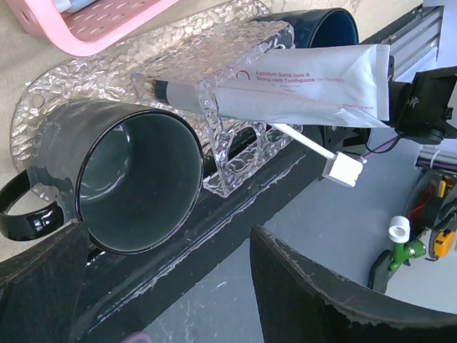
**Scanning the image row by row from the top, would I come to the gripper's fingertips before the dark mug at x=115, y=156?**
no

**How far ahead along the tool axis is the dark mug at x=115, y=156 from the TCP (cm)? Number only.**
11.7

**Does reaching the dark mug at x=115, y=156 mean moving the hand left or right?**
left

